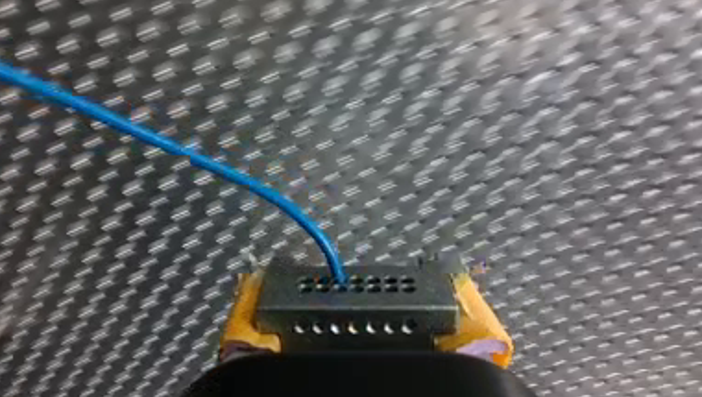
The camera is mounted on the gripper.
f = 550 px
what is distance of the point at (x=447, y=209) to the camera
~32.3 centimeters
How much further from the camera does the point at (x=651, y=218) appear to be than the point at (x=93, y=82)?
~5.6 centimeters
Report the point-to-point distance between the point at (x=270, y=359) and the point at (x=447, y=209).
~25.0 centimeters
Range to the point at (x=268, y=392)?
~7.7 centimeters
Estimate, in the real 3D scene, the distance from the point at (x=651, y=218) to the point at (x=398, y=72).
~17.9 centimeters
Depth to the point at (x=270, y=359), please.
~8.3 centimeters
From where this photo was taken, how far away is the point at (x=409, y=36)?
~27.3 centimeters
